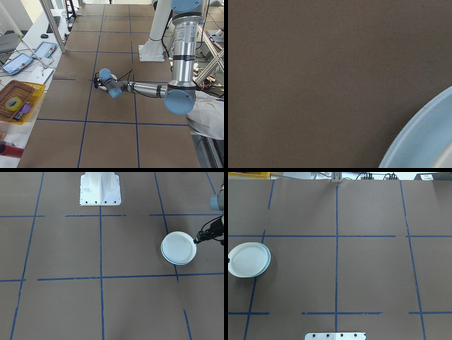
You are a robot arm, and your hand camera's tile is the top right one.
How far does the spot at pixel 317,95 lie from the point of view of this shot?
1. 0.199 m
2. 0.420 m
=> 1. 0.199 m
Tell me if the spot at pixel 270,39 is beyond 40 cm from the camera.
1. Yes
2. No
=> 2. No
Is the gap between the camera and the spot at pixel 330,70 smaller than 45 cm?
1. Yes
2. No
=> 1. Yes
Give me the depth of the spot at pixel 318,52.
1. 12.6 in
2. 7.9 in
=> 2. 7.9 in
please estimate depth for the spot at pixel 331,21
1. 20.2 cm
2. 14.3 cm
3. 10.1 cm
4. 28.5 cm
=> 1. 20.2 cm
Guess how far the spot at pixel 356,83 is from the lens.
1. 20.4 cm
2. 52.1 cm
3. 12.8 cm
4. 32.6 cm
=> 1. 20.4 cm
